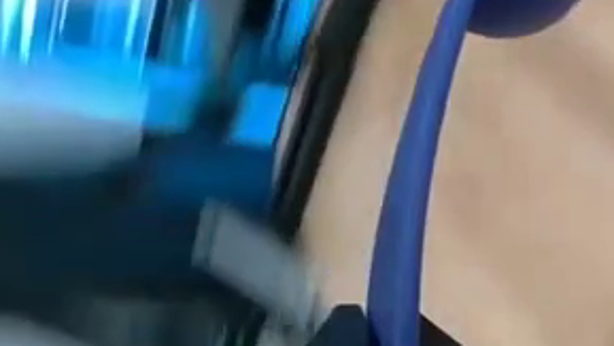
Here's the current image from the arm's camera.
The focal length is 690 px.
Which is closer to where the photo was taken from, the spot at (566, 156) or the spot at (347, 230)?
The spot at (566, 156).
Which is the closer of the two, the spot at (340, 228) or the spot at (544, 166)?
The spot at (544, 166).
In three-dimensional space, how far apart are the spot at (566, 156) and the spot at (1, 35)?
139.2 inches.
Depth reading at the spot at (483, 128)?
17.0 inches.
